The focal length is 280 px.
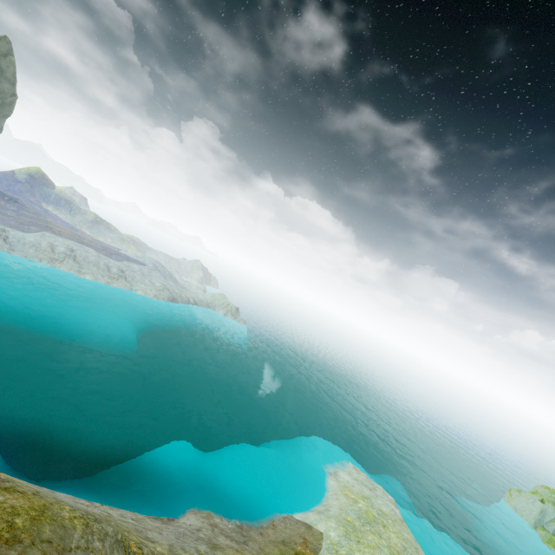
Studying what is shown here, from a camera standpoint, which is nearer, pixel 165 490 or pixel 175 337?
pixel 165 490

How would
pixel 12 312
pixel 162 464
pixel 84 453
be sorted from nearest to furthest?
pixel 162 464 < pixel 84 453 < pixel 12 312

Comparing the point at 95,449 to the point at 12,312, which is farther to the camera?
the point at 12,312

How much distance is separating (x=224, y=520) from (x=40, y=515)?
12182mm

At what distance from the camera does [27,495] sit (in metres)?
5.82

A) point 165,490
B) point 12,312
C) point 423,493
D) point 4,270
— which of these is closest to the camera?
point 165,490

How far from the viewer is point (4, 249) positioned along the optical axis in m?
35.2

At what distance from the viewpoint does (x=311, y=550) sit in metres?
14.1

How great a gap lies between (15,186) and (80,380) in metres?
48.8

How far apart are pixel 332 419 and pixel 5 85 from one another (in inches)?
3467

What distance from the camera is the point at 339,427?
58.6 metres

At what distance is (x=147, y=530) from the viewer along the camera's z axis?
31.8ft

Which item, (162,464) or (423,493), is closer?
(162,464)

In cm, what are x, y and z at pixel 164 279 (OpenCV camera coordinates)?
(-2274, 44, 5575)

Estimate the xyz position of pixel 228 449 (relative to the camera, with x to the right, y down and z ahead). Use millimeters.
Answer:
(-3917, 13763, 22188)

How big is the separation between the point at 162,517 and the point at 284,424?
3891cm

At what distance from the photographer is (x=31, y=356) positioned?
29.1 m

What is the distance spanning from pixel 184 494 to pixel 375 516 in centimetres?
1335

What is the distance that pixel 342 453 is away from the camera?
91.7 ft

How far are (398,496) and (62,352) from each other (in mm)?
39928

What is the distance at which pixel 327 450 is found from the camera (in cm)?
2708

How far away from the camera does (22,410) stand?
2688cm

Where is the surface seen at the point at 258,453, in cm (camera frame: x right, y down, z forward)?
(-153, 1446, 2284)
